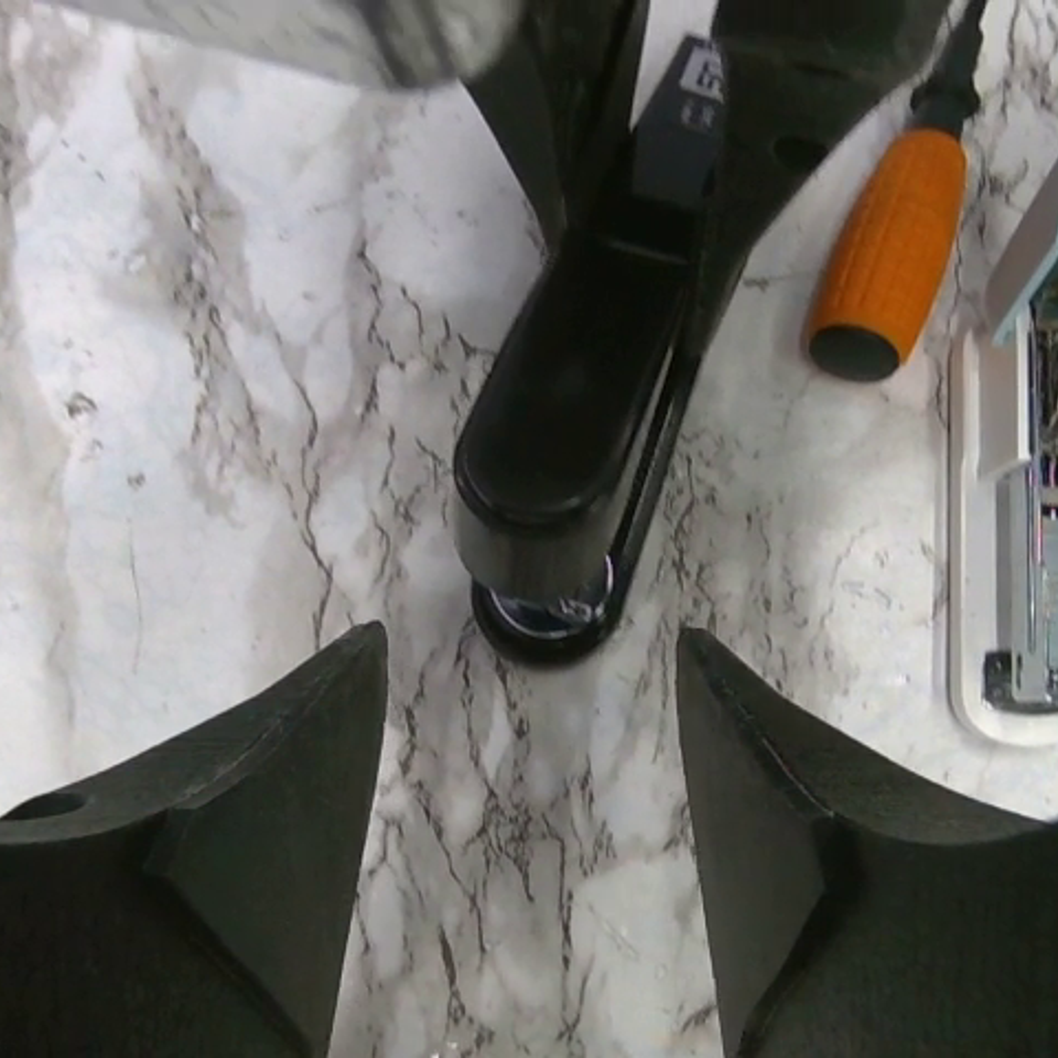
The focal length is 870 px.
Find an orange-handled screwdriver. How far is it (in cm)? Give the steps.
Position in the image: (887, 263)
Opposite edges: (874, 174), (960, 207)
Apparent size = √((960 - 874)² + (207 - 174)²) = 92 px
Actual size ≈ 2.2 cm
Distance = focal length · actual size / apparent size = 870 · 2.2 / 92 = 20.8 cm
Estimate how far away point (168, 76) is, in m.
0.24
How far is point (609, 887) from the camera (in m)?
0.20
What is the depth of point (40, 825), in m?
0.07
